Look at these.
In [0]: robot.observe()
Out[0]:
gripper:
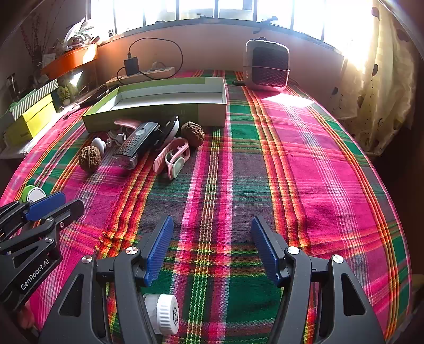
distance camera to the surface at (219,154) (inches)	7.1
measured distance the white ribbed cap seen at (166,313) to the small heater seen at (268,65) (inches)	17.0
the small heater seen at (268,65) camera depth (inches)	11.6
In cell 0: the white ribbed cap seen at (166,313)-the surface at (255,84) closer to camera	white ribbed cap seen at (166,313)
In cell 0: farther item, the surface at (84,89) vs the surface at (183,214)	surface at (84,89)
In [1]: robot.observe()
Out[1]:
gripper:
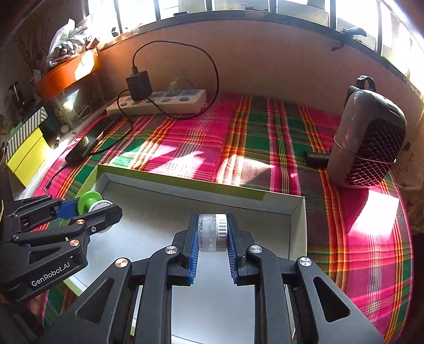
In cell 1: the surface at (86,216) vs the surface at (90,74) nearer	surface at (86,216)
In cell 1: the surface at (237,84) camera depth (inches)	13.6
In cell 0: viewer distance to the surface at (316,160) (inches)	7.0
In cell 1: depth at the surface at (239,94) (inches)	14.1
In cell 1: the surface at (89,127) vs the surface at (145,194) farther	surface at (89,127)
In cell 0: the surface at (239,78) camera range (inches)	17.1
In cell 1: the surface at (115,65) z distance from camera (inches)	14.1
